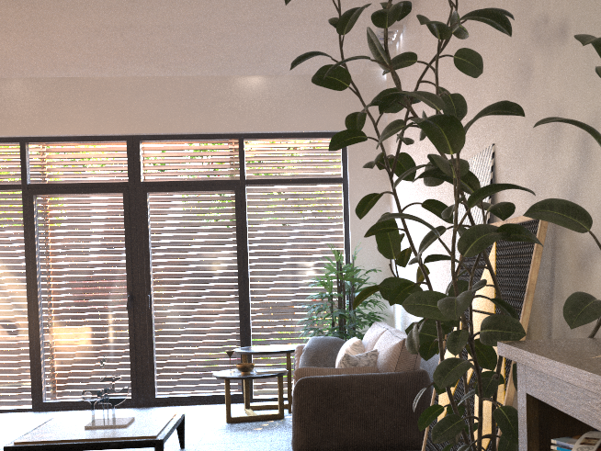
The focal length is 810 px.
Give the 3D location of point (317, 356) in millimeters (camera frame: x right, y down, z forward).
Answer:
(148, 1160, 7135)

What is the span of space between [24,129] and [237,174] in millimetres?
2227

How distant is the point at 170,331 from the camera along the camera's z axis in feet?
29.2

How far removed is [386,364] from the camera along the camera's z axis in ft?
18.3

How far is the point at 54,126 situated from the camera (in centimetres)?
886

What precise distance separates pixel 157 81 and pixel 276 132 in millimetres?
1337

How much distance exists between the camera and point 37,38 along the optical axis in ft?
23.6

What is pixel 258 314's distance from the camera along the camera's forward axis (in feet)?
29.3

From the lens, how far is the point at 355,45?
24.6ft

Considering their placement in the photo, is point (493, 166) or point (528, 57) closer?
point (528, 57)

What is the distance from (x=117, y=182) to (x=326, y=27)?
318 centimetres

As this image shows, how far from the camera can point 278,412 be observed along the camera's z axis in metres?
7.74

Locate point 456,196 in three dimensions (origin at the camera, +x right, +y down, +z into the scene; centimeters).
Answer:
(45, -9, 236)

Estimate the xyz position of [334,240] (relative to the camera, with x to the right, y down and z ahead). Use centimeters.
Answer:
(37, 16, 898)

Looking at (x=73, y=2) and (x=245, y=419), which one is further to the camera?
(x=245, y=419)

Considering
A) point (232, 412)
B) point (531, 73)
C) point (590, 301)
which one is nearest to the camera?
point (590, 301)

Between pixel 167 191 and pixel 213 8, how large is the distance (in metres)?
2.88

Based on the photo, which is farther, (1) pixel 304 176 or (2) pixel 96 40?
(1) pixel 304 176

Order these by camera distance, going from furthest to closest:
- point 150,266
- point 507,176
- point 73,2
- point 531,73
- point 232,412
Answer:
point 150,266 > point 232,412 > point 73,2 > point 507,176 > point 531,73

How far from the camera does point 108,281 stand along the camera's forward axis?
8941mm

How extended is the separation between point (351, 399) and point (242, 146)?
4.23 metres

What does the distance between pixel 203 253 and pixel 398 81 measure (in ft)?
21.0

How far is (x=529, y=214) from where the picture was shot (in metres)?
2.25
